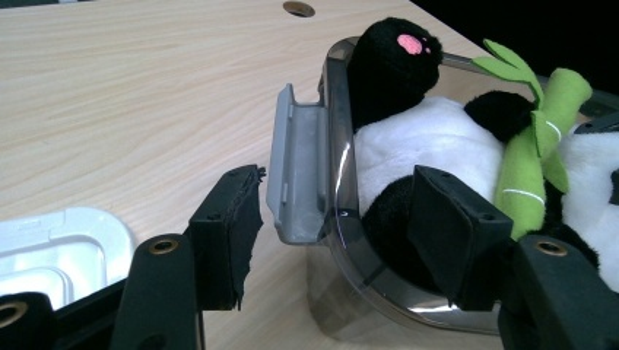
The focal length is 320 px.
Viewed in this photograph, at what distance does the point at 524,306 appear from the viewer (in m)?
0.061

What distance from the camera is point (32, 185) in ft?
0.734

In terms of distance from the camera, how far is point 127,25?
362 millimetres

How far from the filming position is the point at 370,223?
0.125 m

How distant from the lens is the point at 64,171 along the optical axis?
236mm

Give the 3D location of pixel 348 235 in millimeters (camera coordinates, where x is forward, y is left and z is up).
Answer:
(101, -12, -19)

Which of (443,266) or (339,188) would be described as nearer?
(443,266)

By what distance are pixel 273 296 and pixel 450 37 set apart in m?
0.528

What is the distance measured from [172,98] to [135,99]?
0.033 metres

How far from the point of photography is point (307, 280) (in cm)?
22.5

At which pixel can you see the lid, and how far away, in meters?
[50,247], 0.198 meters

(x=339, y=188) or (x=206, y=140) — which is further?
(x=206, y=140)

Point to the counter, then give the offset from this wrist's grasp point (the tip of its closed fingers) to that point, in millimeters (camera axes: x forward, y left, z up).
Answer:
(132, 80), offset (195, 184, 100)

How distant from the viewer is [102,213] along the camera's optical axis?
21.1cm

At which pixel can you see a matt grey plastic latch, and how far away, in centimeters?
(295, 175), 14.2 centimeters

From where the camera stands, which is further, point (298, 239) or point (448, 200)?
point (298, 239)

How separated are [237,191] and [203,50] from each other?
1.089ft

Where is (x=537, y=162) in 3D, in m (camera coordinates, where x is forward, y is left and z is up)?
(0.138, -0.100, 0.006)

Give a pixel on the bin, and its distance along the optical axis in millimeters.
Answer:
(343,219), 106 millimeters

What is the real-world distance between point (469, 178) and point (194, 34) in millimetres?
364

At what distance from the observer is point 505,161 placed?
0.143 m
